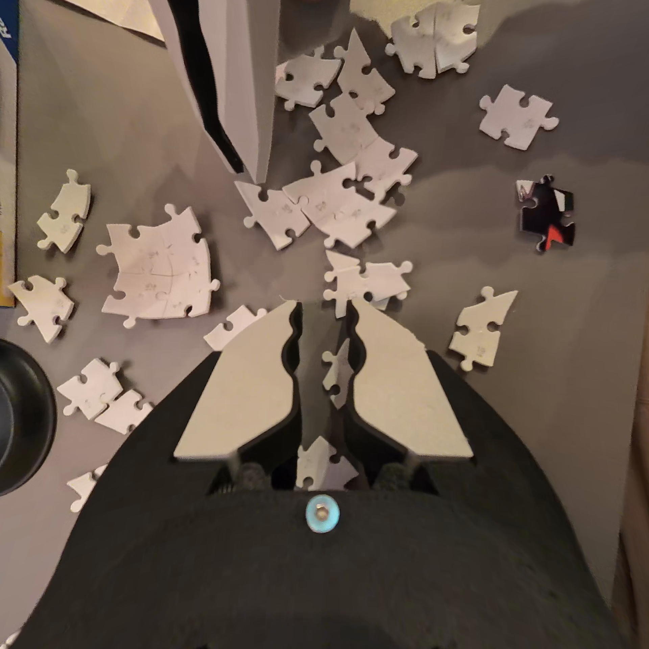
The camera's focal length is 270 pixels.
So how far away from us is the spot at <554, 429> in this picture?
A. 9.9cm
B. 19.8cm
C. 28.0cm
D. 14.0cm
D
Which is at a greater distance from the camera, the spot at <364, 479> or the spot at <217, 375>?
A. the spot at <217, 375>
B. the spot at <364, 479>
B
Checking: how far is the spot at <406, 125> from my camera right now?
A. 31.2cm
B. 14.9cm
C. 7.1cm
D. 65.6cm
B
From the camera, how far is the spot at <643, 332>?
A. 13.9cm
B. 29.7cm
A
